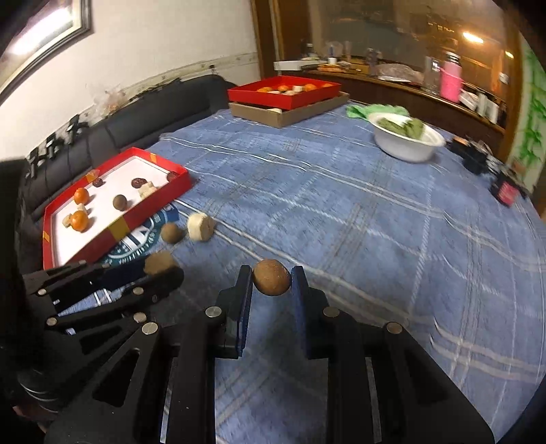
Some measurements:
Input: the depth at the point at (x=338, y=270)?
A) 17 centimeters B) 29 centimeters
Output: A
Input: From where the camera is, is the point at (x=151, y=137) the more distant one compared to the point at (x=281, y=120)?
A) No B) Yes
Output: B
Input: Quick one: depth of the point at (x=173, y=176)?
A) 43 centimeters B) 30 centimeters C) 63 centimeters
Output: B
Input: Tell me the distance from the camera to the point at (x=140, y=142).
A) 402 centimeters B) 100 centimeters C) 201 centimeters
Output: B
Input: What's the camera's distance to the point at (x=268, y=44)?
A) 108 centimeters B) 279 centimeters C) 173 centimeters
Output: A
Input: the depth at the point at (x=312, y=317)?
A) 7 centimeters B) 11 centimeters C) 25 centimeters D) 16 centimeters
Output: A
